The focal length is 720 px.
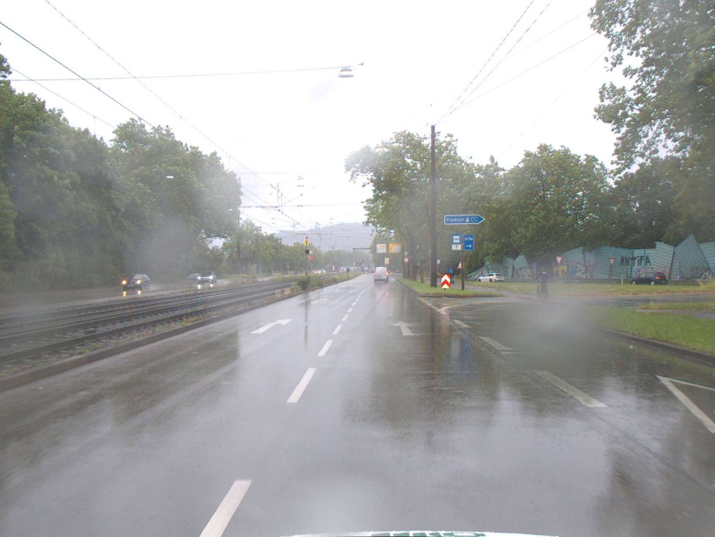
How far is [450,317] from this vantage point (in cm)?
4126

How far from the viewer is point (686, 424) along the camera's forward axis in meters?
7.32

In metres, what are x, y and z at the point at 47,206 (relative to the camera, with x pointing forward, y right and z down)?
(62.78, -26.39, -5.00)

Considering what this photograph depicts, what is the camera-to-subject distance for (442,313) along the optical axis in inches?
1621

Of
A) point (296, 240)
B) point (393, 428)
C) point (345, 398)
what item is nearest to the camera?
point (393, 428)

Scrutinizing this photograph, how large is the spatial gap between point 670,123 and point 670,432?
23.2 m

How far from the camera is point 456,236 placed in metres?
44.5

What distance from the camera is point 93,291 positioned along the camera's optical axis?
60.3 meters

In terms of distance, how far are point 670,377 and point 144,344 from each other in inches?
372

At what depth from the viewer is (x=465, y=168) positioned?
60.7 m

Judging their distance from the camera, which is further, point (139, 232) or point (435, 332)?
point (139, 232)

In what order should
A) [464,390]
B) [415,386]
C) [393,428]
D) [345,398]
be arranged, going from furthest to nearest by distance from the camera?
[464,390] > [415,386] > [345,398] > [393,428]

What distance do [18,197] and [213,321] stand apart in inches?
1800

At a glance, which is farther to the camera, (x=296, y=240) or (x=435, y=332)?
(x=296, y=240)

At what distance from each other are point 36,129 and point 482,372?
1569 inches

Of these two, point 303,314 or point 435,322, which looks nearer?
point 435,322

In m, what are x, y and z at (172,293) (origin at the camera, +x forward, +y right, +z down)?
(43.12, -10.87, 1.39)

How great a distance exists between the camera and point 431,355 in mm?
44602

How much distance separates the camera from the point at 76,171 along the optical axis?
66522mm

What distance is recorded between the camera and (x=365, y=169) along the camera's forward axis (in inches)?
2391

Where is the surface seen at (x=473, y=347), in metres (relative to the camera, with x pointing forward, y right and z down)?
(44.50, 7.18, 4.68)

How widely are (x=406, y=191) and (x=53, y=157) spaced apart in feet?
94.6

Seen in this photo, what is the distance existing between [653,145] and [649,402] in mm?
21976
